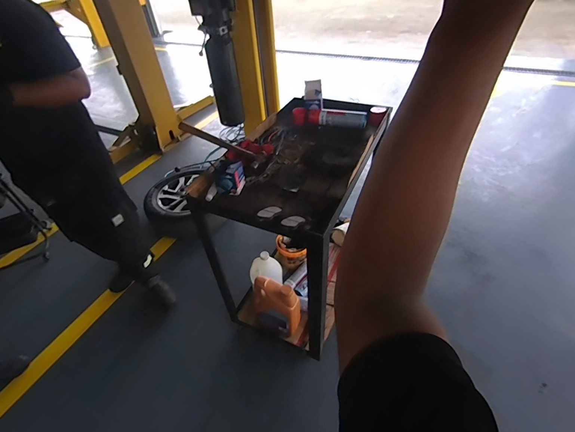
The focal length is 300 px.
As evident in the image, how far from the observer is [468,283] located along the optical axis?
1.480 metres

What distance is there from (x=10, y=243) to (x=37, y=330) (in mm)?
549

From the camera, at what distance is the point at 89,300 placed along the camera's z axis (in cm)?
180.7

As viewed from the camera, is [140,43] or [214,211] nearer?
[214,211]

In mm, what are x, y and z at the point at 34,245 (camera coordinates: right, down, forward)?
(-1458, 167, 1715)

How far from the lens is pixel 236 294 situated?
1.402 metres

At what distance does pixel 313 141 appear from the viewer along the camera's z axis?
112.6cm

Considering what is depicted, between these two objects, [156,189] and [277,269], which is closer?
[277,269]

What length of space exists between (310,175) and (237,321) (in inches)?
31.33

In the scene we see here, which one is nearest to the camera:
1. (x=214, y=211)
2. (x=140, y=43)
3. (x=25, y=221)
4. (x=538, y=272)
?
(x=214, y=211)

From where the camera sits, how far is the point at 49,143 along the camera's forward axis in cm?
102.6

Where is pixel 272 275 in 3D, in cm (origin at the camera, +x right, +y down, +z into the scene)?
(-6.7, 27.0, 135.9)

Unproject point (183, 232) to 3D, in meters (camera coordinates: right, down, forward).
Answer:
(-0.622, 0.100, 1.786)

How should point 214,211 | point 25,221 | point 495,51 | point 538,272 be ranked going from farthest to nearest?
point 25,221 > point 538,272 > point 214,211 > point 495,51

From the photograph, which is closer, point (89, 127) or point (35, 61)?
point (35, 61)

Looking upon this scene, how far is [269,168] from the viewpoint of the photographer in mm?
1021

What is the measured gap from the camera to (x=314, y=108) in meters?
1.231

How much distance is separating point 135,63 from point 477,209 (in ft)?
8.330

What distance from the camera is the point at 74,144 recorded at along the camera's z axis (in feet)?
3.657

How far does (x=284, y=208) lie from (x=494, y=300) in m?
1.213

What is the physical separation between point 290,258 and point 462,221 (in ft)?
3.481

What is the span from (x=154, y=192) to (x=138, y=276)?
2.173 ft

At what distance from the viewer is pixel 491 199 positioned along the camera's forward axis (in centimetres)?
190.6
